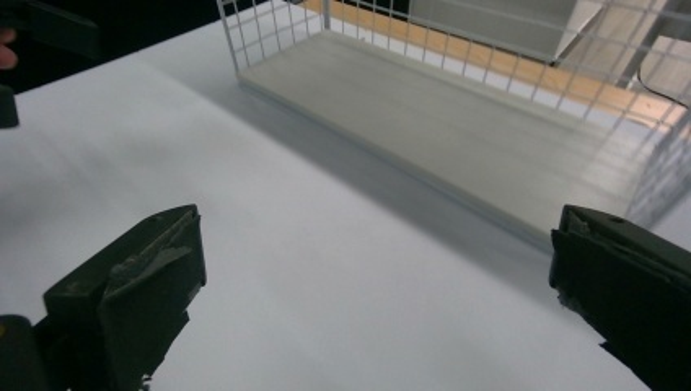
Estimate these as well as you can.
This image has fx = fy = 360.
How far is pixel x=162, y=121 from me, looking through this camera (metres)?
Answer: 0.370 metres or so.
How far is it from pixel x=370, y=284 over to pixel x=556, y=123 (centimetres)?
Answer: Around 23.9 centimetres, point to point.
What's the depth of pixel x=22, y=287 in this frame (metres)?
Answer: Depth: 0.244 metres.
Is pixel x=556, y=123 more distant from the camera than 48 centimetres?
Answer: no
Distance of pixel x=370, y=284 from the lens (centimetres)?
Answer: 24.1 centimetres or so.
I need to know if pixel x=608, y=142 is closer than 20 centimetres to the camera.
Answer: no
